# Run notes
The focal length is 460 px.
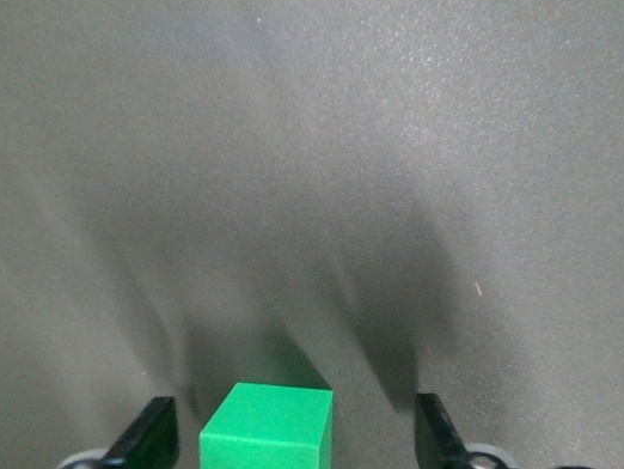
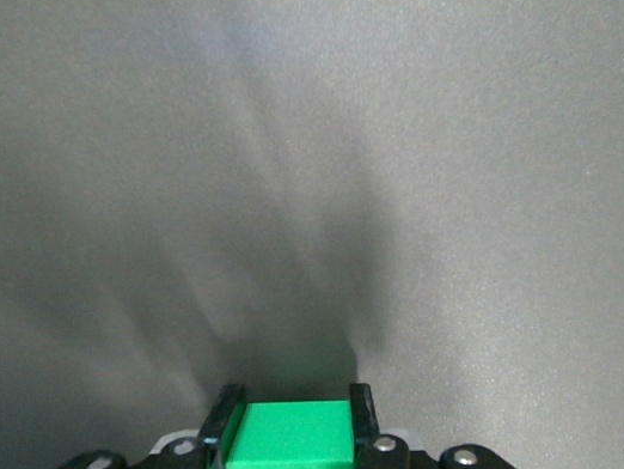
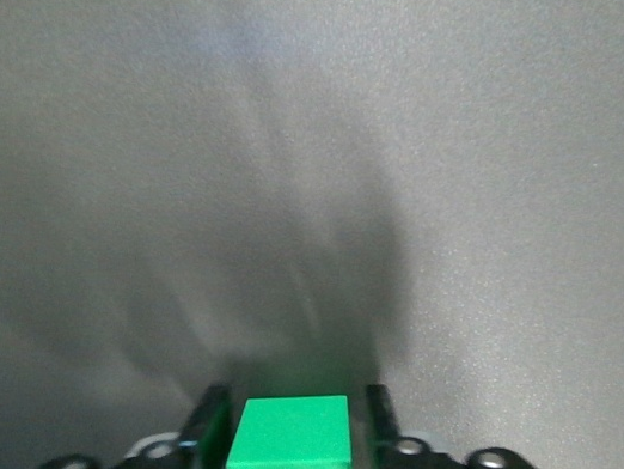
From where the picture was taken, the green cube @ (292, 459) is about 117mm away.
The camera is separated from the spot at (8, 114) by 142mm.
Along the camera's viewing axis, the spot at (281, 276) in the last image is 148mm out.
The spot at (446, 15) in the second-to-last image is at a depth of 135mm.
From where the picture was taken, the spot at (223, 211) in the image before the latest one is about 149mm away.
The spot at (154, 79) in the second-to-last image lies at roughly 143mm from the camera.
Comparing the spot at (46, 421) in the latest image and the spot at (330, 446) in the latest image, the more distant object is the spot at (46, 421) in the latest image.
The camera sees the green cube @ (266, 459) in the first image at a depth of 126mm.
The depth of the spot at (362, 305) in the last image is 149mm.
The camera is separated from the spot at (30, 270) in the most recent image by 151mm.
